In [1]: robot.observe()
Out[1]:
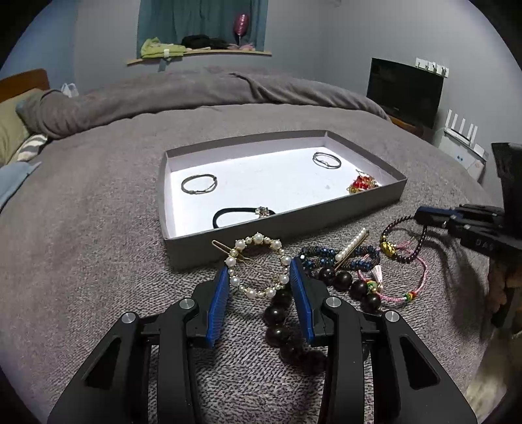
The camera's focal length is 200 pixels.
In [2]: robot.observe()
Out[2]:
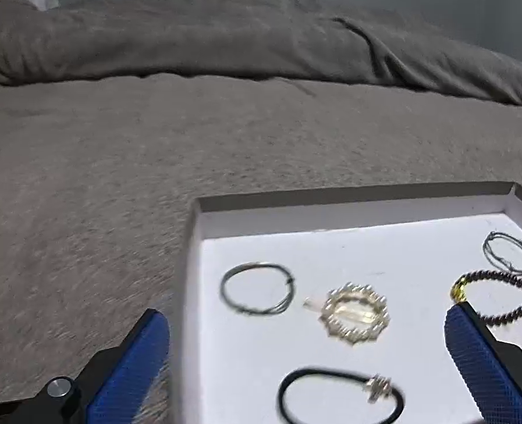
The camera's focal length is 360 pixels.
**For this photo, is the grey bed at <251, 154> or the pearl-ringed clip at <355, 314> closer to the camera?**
the pearl-ringed clip

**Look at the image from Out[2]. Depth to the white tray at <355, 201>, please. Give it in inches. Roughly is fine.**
around 11 in

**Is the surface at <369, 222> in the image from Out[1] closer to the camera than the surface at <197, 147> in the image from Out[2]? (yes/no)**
yes

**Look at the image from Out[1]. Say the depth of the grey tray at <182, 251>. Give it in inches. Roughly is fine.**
around 5 in

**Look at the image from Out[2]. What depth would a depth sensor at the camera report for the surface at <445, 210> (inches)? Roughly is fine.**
around 11 in

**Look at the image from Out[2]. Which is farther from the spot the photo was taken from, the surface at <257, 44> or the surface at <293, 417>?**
the surface at <257, 44>

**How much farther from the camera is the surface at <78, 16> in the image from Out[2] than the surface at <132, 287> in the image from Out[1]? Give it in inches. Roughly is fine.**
27 in

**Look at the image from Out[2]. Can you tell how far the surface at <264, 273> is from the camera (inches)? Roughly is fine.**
around 9 in

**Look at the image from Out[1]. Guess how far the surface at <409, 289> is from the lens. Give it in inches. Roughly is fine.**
around 5 in

